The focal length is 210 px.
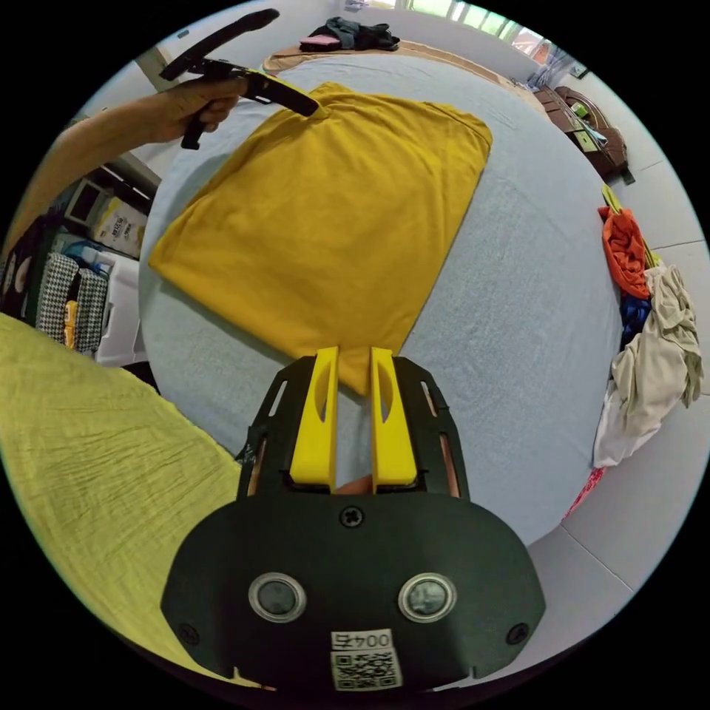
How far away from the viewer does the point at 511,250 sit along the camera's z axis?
0.818ft

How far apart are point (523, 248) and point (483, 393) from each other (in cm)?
25.6

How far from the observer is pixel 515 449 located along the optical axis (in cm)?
27.8

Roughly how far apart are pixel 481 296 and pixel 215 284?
0.367m

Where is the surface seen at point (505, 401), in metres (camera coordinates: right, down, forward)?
(0.231, 0.063, 0.270)

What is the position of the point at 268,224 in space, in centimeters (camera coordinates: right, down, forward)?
(-11.8, -18.0, 22.4)

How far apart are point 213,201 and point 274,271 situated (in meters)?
0.178

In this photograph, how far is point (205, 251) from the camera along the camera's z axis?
0.219m

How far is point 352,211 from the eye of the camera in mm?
229

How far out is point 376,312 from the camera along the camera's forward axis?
24.4cm

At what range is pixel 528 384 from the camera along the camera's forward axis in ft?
0.882

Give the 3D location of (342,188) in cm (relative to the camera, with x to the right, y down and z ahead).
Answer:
(-2.1, -23.5, 22.5)

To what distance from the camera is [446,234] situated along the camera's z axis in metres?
0.237

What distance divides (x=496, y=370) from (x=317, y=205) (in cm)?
34.2

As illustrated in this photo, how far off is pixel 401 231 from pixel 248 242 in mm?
201

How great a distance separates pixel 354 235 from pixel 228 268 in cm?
16.9

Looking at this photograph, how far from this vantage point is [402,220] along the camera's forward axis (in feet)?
0.762

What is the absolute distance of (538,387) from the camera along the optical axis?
0.271m
